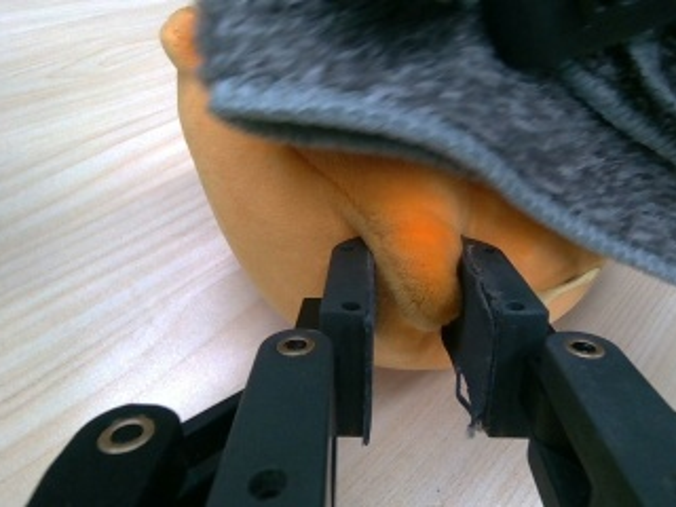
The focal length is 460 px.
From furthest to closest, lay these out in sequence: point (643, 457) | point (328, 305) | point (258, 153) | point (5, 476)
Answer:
1. point (5, 476)
2. point (258, 153)
3. point (328, 305)
4. point (643, 457)

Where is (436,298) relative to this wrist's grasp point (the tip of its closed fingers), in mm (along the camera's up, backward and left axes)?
(-2, 21, -1)

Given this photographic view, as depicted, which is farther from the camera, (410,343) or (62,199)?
(62,199)

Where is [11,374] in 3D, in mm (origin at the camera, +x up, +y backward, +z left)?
(-39, -154, 104)

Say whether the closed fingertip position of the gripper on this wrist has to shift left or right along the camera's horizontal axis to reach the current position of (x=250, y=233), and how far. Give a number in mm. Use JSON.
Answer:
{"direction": "left", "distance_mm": 40}

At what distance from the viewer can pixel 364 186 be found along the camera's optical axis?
0.090 m

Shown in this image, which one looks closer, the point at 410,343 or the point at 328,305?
the point at 328,305

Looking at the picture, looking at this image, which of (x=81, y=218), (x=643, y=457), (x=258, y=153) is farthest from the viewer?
(x=81, y=218)

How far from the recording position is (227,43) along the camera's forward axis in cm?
7.5

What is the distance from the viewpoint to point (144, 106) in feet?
0.796

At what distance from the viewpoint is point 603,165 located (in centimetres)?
10.2

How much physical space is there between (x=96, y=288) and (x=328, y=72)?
13.3 cm

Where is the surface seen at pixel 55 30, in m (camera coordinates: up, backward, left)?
(0.130, -0.279, 0.164)

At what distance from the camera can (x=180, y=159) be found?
0.221 metres

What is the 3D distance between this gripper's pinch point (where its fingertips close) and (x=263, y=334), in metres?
0.076

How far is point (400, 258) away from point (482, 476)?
9.5cm

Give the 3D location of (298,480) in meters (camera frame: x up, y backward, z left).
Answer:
(-0.024, -0.048, 0.004)

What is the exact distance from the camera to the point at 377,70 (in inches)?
3.44

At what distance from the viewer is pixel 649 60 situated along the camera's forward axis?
0.089 metres

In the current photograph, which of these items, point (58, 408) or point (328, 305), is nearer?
point (328, 305)

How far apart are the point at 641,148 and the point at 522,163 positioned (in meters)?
0.031

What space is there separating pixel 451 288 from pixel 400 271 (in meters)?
0.011

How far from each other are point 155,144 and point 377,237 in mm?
171

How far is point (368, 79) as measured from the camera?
0.087 metres

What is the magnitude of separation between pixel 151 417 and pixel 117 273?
0.132 m

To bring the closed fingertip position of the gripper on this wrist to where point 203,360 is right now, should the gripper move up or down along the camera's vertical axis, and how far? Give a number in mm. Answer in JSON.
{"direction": "down", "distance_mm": 29}

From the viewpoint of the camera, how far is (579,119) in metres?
0.099
